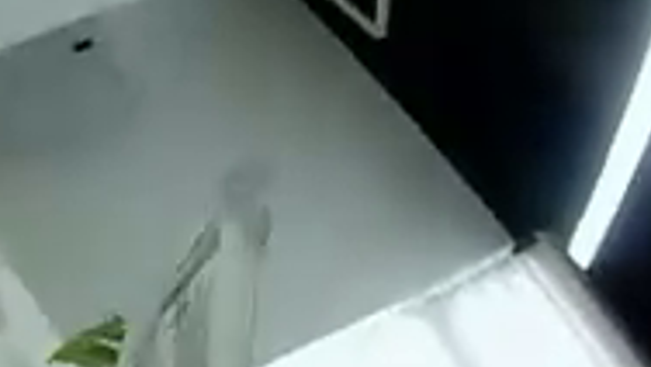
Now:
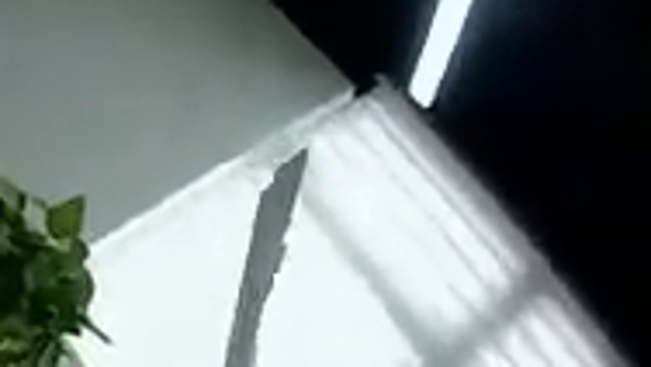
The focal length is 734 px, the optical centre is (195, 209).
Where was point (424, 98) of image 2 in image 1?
[582, 260]
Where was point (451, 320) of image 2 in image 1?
out of view
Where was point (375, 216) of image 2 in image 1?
out of view
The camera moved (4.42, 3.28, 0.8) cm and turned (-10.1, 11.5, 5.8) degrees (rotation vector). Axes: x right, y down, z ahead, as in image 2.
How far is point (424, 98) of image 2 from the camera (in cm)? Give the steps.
Same point in image 1: (582, 260)
Lens distortion: too large to triangulate
Depth ~ 271.6 cm
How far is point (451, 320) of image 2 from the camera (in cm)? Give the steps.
Same point in image 1: out of view, so can't triangulate
Depth ~ 271.4 cm
